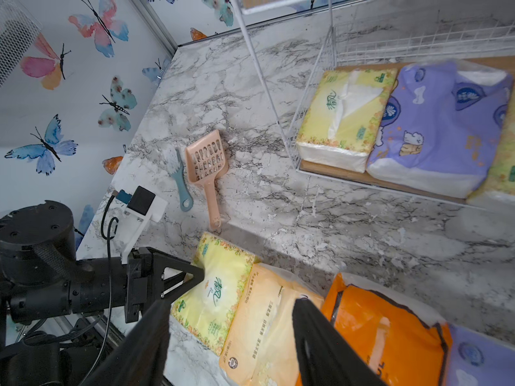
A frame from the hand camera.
(1) I want to add a text label beside the yellow-green pack at x=345, y=116 on its side facing the gripper. Should it go to the left or right of the yellow-green pack at x=345, y=116?
Solution: left
(2) Scanning the photo from its left edge to its right, does the centre come before or after the yellow-green pack at x=345, y=116?
Solution: before
